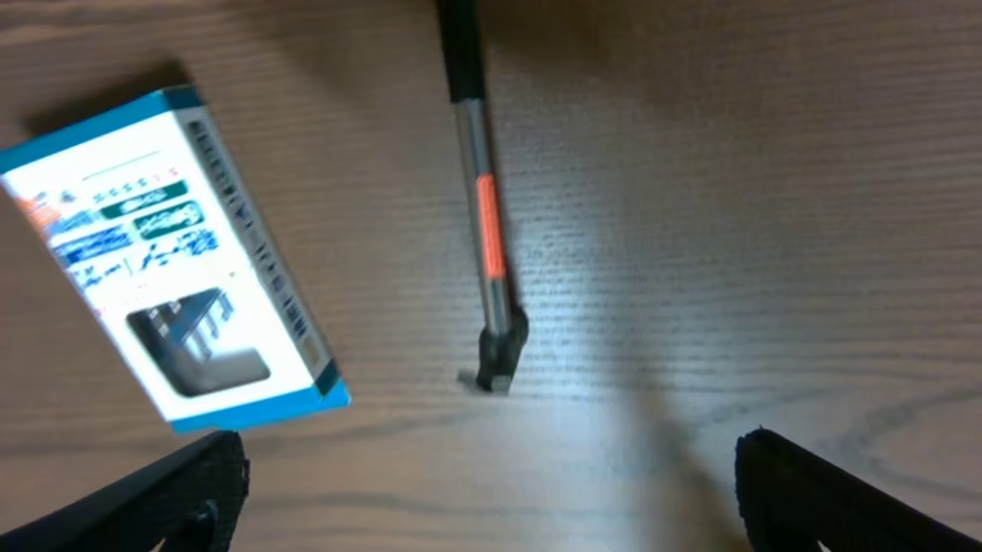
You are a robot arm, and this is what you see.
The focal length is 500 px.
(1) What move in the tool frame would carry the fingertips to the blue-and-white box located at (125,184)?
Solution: left by 135 millimeters, up by 22 millimeters and forward by 107 millimeters
